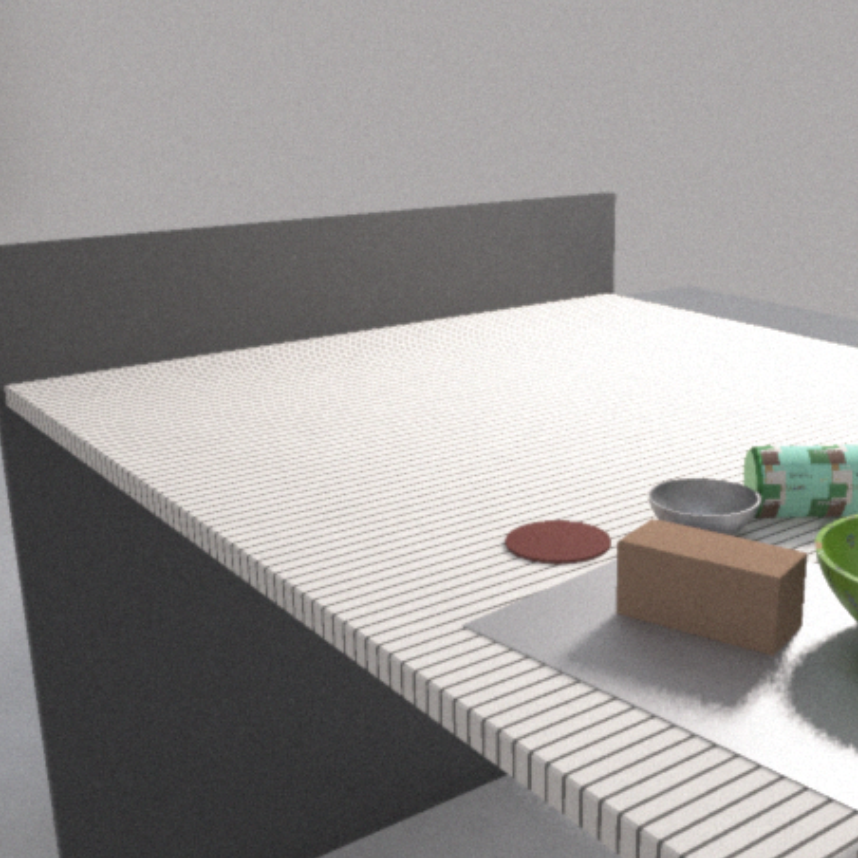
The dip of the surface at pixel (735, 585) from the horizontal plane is 90°.
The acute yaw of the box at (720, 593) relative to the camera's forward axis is 52°.
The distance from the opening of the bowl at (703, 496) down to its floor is 3 cm.
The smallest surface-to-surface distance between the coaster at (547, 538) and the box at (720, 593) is 7 cm.
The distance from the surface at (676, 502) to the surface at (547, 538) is 13 cm.
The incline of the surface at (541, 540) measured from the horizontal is 0°.
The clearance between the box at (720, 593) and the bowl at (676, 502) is 8 cm.
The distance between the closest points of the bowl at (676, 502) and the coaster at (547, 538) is 4 cm.
